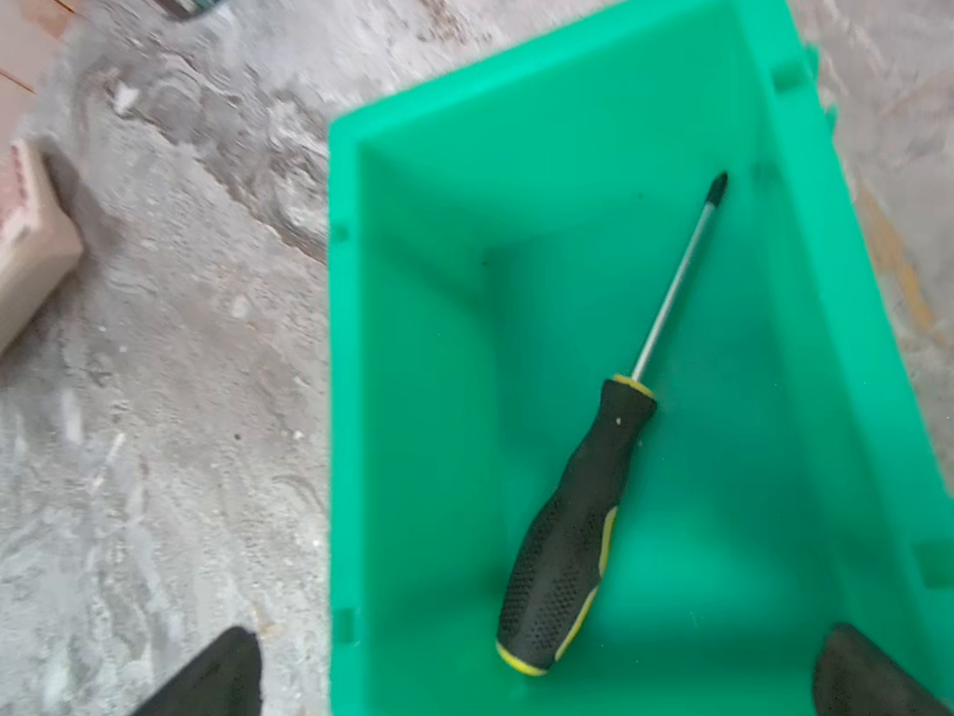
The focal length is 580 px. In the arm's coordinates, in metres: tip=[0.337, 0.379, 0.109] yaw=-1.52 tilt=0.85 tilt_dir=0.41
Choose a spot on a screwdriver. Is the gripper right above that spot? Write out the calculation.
Screwdriver: pixel (576, 529)
Spot straight below the gripper: (661, 606)
Offset right in the image ~ -0.020 m
Offset up in the image ~ 0.020 m
Image right, in the arm's axes = (cos(yaw), sin(yaw)) = (cos(-1.52), sin(-1.52)) = (0.051, -0.999)
Image up, in the arm's axes = (-sin(yaw), cos(yaw)) = (0.999, 0.051)
Move = offset right * image right + offset up * image up = -0.020 * (0.051, -0.999) + 0.020 * (0.999, 0.051) = (0.019, 0.021) m
New position = tip + move = (0.337, 0.379) + (0.019, 0.021) = (0.356, 0.400) m
Length of the move = sqrt(0.019**2 + 0.021**2) = 0.028 m
Lined up (within 0.02 m)? 0.028 >= 0.02, so no
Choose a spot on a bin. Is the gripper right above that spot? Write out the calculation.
Bin: pixel (409, 403)
Spot straight below the gripper: (661, 606)
Offset right in the image ~ -0.056 m
Offset up in the image ~ 0.051 m
Image right, in the arm's axes = (cos(yaw), sin(yaw)) = (cos(-1.52), sin(-1.52)) = (0.051, -0.999)
Image up, in the arm's axes = (-sin(yaw), cos(yaw)) = (0.999, 0.051)
Move = offset right * image right + offset up * image up = -0.056 * (0.051, -0.999) + 0.051 * (0.999, 0.051) = (0.048, 0.059) m
New position = tip + move = (0.337, 0.379) + (0.048, 0.059) = (0.385, 0.438) m
Length of the move = sqrt(0.048**2 + 0.059**2) = 0.076 m
Lined up (within 0.02 m)? 0.076 >= 0.02, so no
